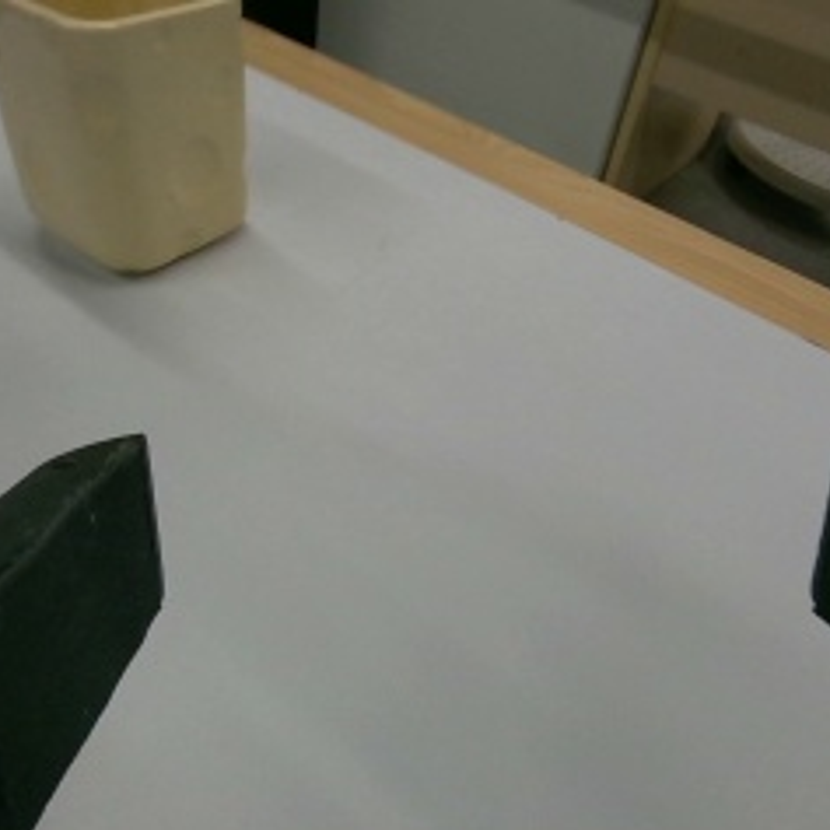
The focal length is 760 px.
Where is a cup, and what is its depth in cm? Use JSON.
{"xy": [117, 71], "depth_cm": 27.4}
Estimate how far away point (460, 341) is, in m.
0.34
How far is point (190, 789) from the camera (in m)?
0.20
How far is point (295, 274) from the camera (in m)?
0.36
